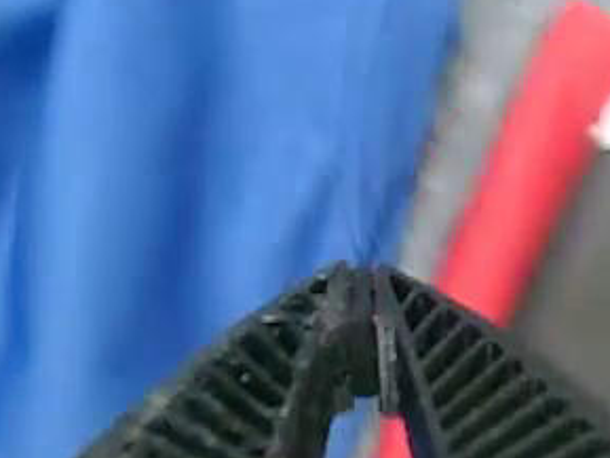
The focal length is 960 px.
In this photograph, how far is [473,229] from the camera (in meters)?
0.24

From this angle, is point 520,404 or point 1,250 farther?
point 1,250

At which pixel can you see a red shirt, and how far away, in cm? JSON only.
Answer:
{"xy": [511, 178], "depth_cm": 23.9}

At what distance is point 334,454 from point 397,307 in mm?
129

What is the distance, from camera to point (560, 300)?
215 millimetres

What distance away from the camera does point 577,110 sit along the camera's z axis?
0.24 meters

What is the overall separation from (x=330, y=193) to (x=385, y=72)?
0.04 metres

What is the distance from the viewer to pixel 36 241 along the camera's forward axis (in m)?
0.23

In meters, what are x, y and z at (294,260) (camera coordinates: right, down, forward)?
(-0.003, 0.008, 0.243)

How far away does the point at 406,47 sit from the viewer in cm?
25.1

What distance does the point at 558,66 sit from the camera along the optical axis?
24.2 cm

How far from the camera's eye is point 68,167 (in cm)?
22.6

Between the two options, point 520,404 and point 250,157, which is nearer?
point 520,404

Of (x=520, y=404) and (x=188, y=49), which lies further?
(x=188, y=49)

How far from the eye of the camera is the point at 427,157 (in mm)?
252

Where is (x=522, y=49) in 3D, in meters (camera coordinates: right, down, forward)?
(0.060, -0.050, 0.257)

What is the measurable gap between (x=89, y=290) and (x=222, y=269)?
0.03 metres
